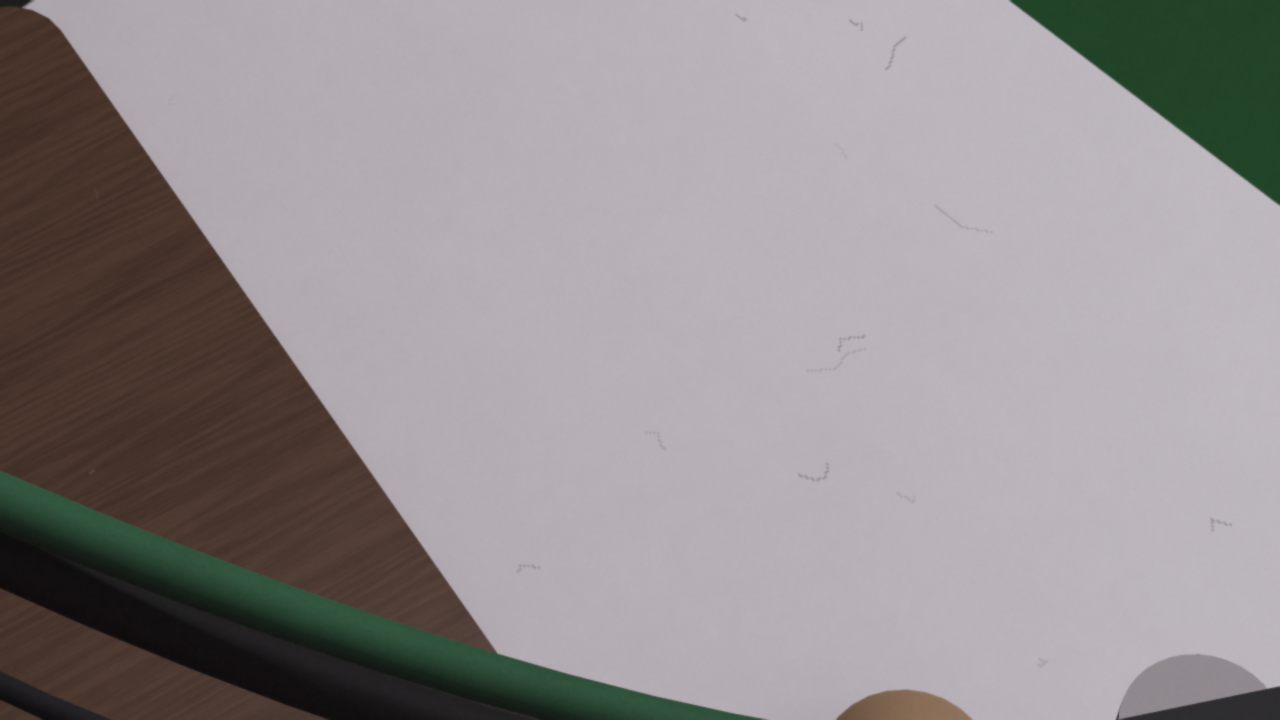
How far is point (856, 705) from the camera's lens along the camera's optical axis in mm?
698

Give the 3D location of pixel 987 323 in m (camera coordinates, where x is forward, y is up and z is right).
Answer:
(0.786, 0.009, 0.084)

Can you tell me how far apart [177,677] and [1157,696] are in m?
0.283

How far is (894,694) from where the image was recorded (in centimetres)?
69.6

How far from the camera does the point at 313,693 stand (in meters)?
0.511

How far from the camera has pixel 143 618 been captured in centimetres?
49.4

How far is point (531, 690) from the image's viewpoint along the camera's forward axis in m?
0.511

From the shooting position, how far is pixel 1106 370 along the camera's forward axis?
0.779 m

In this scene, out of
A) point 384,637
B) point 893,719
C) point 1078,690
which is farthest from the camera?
point 1078,690

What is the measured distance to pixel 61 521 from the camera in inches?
18.59

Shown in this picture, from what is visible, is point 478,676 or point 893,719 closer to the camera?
point 478,676

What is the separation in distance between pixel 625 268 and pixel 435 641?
296 mm

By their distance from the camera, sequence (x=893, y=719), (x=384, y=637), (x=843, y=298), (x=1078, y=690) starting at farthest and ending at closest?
(x=843, y=298), (x=1078, y=690), (x=893, y=719), (x=384, y=637)

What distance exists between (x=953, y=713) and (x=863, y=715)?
0.063 ft

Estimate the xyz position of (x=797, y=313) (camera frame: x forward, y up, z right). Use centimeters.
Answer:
(78.6, 1.1, 3.8)

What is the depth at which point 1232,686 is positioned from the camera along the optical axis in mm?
519

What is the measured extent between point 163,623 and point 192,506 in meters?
0.260

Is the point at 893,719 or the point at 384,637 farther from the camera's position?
the point at 893,719

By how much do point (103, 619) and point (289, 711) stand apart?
0.239 meters

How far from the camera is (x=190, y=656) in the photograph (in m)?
0.500

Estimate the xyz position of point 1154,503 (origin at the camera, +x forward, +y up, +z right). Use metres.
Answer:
(0.760, -0.033, 0.120)

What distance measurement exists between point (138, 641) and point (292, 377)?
0.916ft
